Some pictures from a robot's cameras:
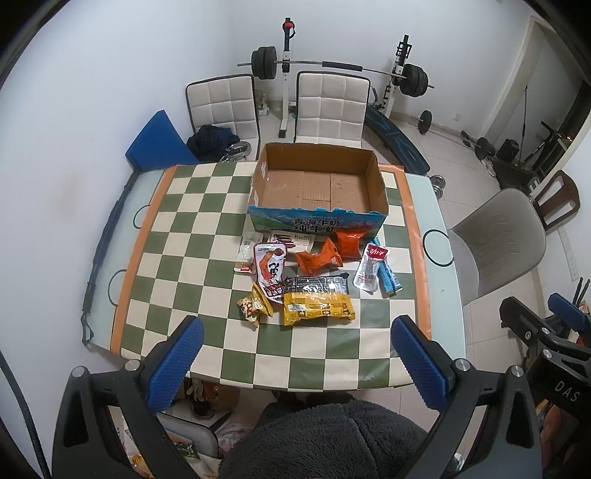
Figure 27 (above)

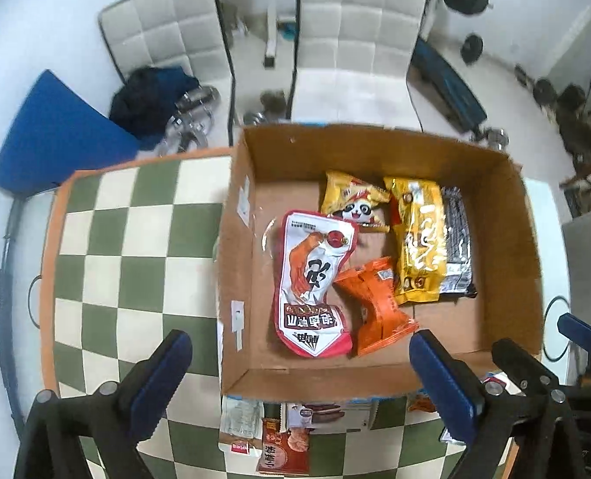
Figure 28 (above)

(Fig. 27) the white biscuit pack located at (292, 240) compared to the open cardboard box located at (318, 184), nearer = white biscuit pack
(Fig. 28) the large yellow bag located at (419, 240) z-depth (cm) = 28.3
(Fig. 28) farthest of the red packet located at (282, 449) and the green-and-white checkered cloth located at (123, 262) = green-and-white checkered cloth
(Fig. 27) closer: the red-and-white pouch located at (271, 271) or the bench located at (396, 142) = red-and-white pouch
